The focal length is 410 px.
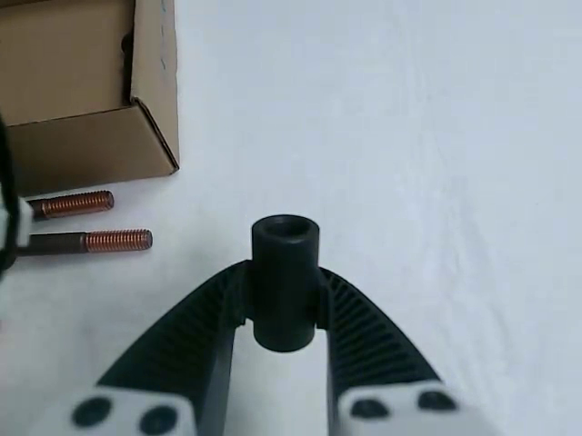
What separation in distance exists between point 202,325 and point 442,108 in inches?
6.52

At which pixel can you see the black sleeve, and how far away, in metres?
(284, 259), 0.111 metres

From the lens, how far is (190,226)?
0.191m

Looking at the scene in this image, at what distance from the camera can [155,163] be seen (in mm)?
192

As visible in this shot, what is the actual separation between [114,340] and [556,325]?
0.592ft

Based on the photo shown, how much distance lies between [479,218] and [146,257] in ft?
0.491

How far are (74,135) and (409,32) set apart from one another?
0.179 meters

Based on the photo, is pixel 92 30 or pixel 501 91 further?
pixel 92 30

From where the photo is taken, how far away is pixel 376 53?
0.735ft

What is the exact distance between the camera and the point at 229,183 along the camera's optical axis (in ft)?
0.650

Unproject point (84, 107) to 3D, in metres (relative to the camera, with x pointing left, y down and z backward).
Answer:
(0.109, -0.056, -0.220)

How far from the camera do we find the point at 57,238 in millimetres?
184

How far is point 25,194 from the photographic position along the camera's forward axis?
0.209 metres

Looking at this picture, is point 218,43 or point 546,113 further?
point 218,43

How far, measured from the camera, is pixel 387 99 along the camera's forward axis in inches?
8.31

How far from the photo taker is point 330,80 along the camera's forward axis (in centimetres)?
21.9

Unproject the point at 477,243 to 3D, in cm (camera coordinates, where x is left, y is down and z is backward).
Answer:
(-8.1, 1.3, -17.7)

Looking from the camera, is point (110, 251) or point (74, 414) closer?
point (74, 414)
